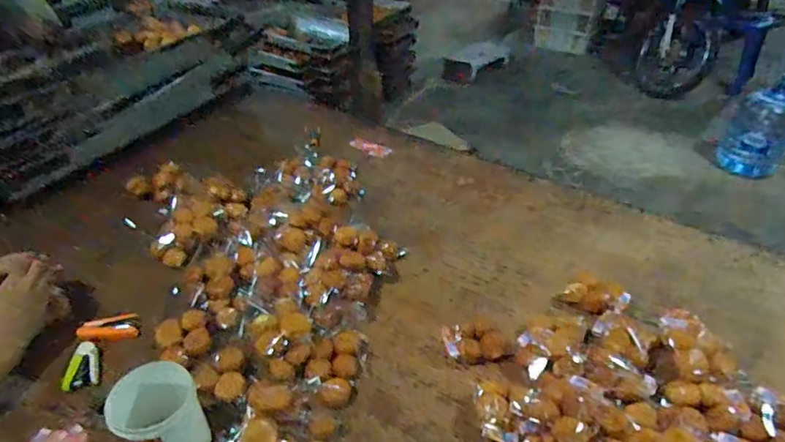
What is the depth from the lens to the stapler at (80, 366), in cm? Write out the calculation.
Edges: (80, 342), (80, 387)
Real span parallel to the image plane ≈ 7.5 cm
Span in the image = 387 - 342 = 45 px
Focal length ≈ 510 px
Distance = focal length × real span / span in the image = 510 × 7.5 / 45 = 85.0 cm
